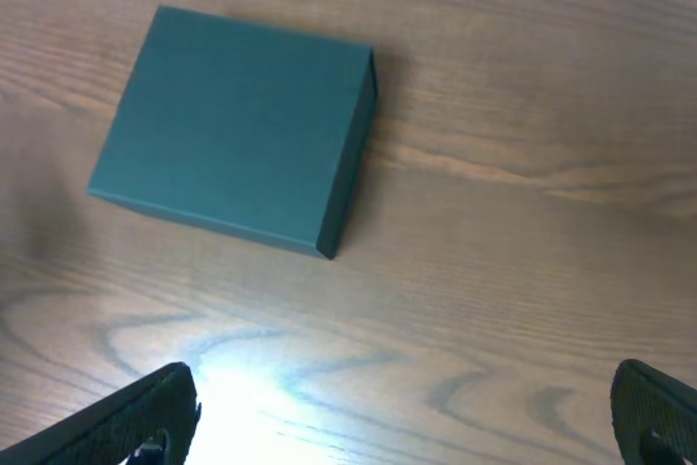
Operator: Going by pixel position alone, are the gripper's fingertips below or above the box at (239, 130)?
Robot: Below
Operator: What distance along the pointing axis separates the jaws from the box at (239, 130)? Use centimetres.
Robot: 29.1 centimetres
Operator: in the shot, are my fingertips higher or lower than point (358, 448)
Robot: Higher
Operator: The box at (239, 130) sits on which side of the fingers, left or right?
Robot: Left
